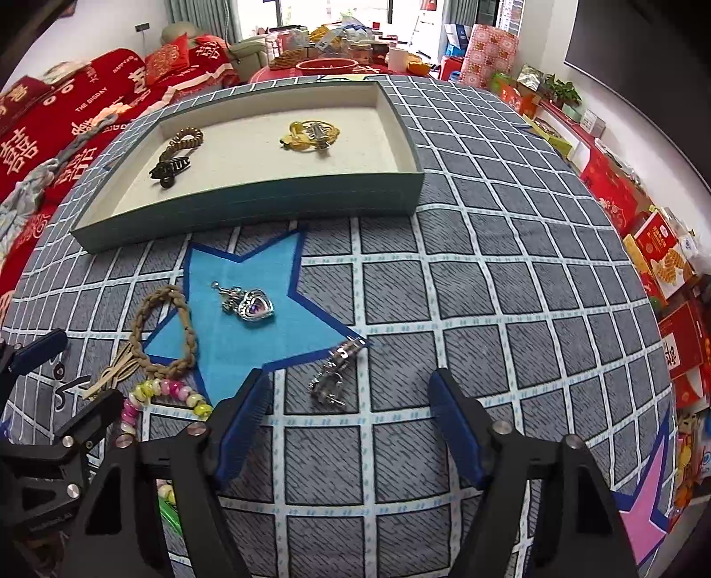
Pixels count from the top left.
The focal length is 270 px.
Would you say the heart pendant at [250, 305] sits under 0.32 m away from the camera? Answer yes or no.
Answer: yes
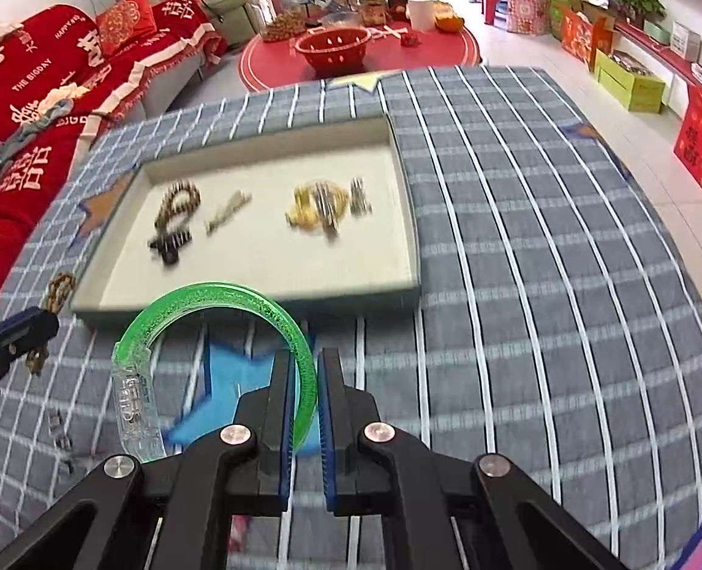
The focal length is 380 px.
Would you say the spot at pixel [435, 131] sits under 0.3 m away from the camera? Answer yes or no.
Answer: no
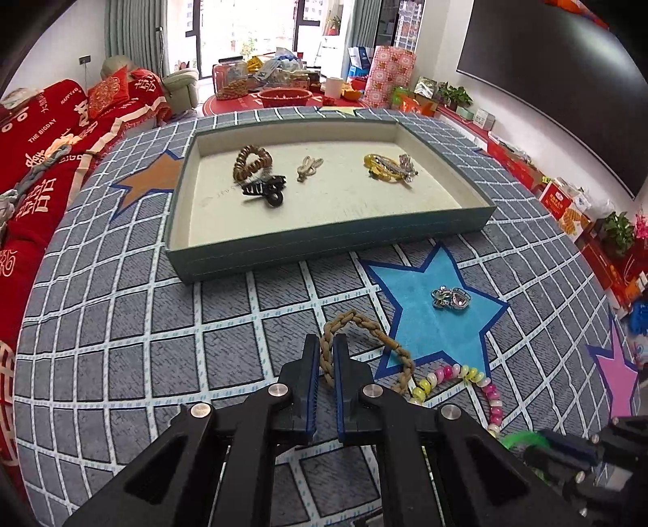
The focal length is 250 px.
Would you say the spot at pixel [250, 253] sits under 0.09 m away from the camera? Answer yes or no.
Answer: no
